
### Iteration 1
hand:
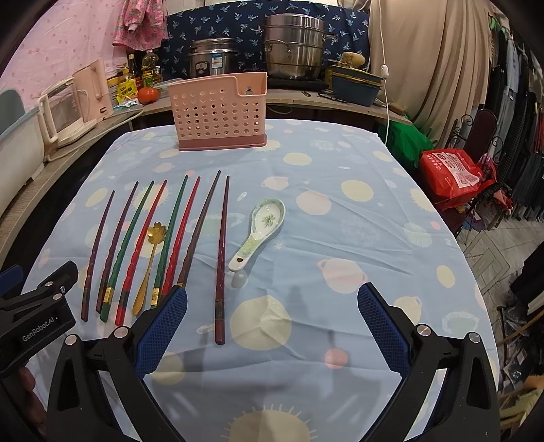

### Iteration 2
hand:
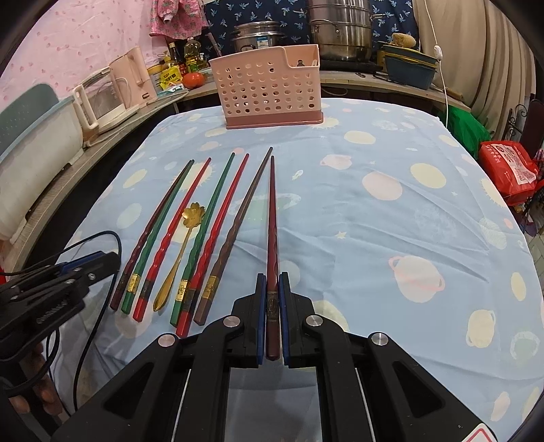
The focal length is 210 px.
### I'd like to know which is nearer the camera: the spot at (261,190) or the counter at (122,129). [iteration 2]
The spot at (261,190).


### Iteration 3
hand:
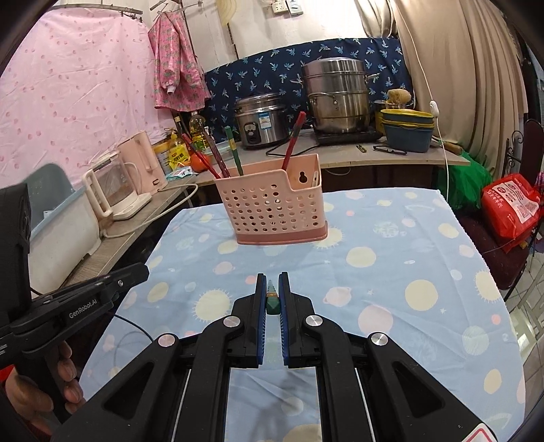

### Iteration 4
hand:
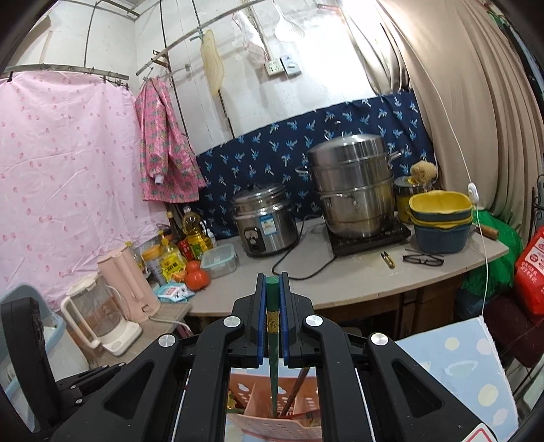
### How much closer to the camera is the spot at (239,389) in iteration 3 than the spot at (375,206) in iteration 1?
83 mm.

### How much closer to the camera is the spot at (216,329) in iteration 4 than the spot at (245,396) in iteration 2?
27 mm.

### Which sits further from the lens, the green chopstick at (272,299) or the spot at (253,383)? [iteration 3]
The spot at (253,383).

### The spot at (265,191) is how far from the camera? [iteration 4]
778 mm.

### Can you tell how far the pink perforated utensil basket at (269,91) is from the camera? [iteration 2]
297 mm.

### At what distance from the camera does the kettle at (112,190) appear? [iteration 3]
540 mm.

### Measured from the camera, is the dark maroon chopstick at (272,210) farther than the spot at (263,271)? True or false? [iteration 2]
True.

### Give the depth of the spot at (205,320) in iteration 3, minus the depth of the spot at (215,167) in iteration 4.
-750 mm.

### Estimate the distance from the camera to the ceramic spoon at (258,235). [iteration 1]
227 mm.

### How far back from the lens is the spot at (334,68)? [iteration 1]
614 mm.

